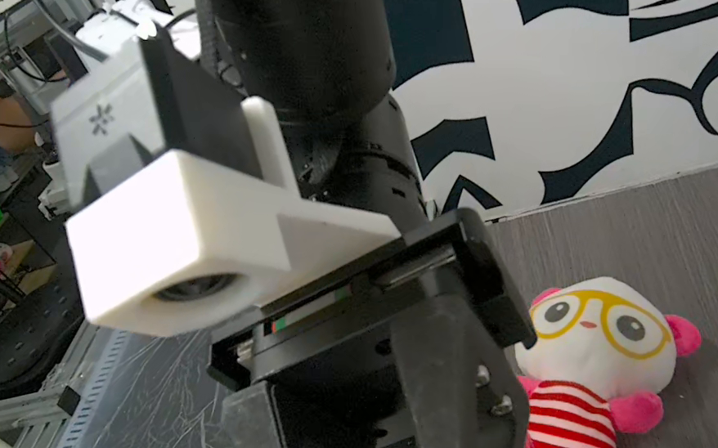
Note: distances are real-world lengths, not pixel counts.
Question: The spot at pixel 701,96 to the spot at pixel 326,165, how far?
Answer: 60.1 centimeters

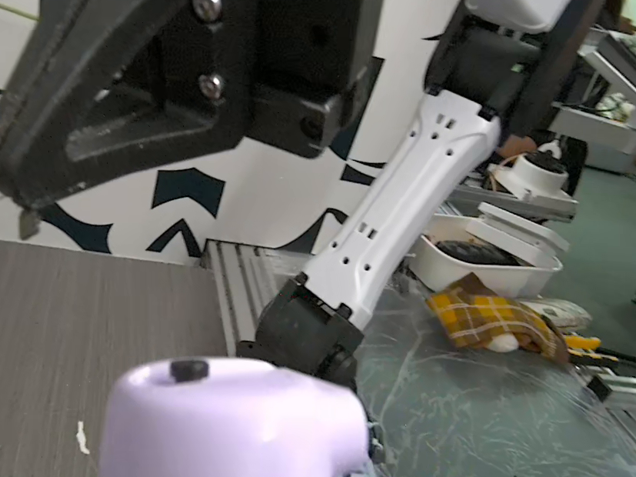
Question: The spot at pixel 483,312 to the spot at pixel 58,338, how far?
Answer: 55.8 centimeters

